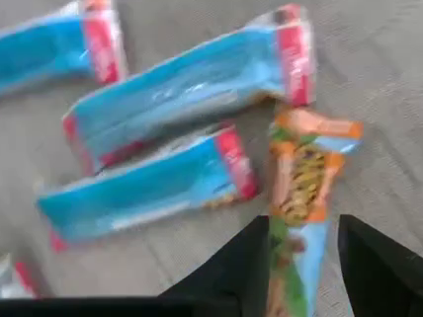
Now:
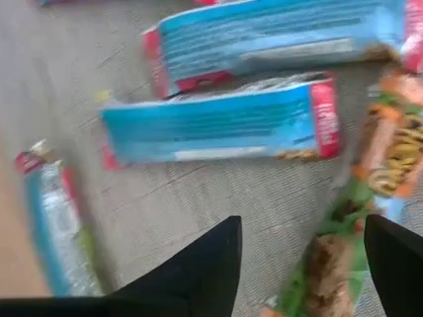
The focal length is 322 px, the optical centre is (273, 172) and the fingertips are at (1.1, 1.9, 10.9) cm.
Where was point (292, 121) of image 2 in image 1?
[206, 173]
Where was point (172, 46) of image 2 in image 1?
[89, 126]
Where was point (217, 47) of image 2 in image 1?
[128, 120]
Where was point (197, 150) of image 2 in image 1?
[130, 217]
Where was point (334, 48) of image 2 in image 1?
[225, 101]
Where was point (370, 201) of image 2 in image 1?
[286, 234]
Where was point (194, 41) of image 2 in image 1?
[106, 119]
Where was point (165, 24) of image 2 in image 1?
[77, 108]
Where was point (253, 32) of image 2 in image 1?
[154, 100]
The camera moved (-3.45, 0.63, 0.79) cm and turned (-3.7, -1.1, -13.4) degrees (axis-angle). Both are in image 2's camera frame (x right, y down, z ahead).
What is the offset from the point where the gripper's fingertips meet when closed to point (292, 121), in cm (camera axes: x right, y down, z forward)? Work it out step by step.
Same point in image 1: (206, 173)
Lens distortion: small
With the camera's turn undone = (206, 173) rotated by (3.7, 1.1, 13.4) degrees = (216, 138)
Shift in x = 216 − 292 = -76 px
Pixels from centre = 216 − 273 = -57 px
Depth = (focal length × move right − pixels from centre × move ahead) ÷ shift = (322 × (-3.45) − (-57) × 0.79) ÷ (-76) = (-1110.9 − (-45.03)) ÷ (-76) = -1065.87 ÷ (-76) = 14.0 cm
Right of the camera = (x − centre x) × depth ÷ focal length = (292 − 273) × 14.0 ÷ 322 = 0.8 cm
Down from the camera = (y − centre y) × depth ÷ focal length = (121 − 172) × 14.0 ÷ 322 = -2.2 cm
Offset = (right, down, depth) − fingertips = (0.8, -2.2, 14.0) − (1.1, 1.9, 10.9) = (-0.3, -4.1, 3.1) cm
Between the fingers? no
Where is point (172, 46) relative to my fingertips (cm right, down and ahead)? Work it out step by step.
Same point in image 1: (89, 126)
Lens distortion: small
With the camera's turn undone = (89, 126) rotated by (3.7, 1.1, 13.4) degrees = (112, 64)
Shift in x = 112 − 172 = -60 px
Pixels from centre = 112 − 273 = -161 px
Depth = (focal length × move right − pixels from centre × move ahead) ÷ shift = (322 × (-3.45) − (-161) × 0.79) ÷ (-60) = (-1110.9 − (-127.19)) ÷ (-60) = -983.71 ÷ (-60) = 16.4 cm
Right of the camera = (x − centre x) × depth ÷ focal length = (172 − 273) × 16.4 ÷ 322 = -5.1 cm
Down from the camera = (y − centre y) × depth ÷ focal length = (46 − 172) × 16.4 ÷ 322 = -6.4 cm
Offset = (right, down, depth) − fingertips = (-5.1, -6.4, 16.4) − (1.1, 1.9, 10.9) = (-6.2, -8.3, 5.5) cm
Between the fingers? no
